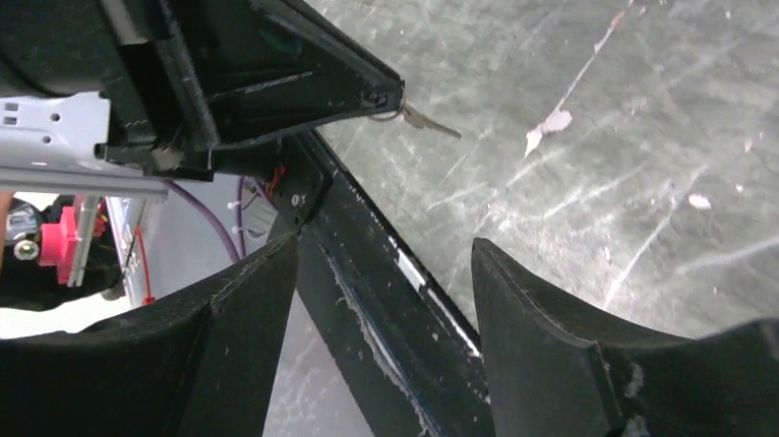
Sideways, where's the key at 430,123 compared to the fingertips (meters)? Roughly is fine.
right by 0.03
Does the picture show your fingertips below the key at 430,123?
yes
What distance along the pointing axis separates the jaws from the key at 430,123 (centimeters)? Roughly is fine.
15
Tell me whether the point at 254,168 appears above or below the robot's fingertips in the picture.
above
